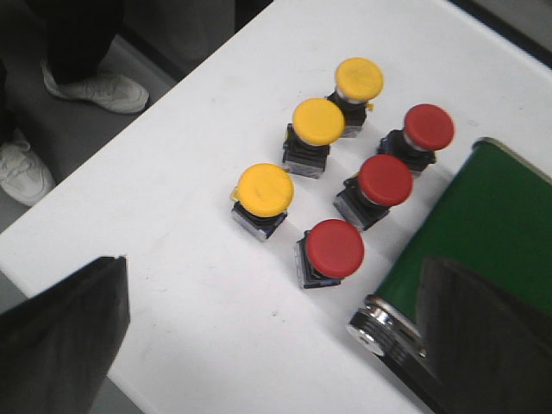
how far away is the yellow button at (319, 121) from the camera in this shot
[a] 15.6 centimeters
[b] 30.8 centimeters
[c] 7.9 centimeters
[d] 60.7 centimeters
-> [b]
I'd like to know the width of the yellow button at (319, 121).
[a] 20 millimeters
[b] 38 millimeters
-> [b]
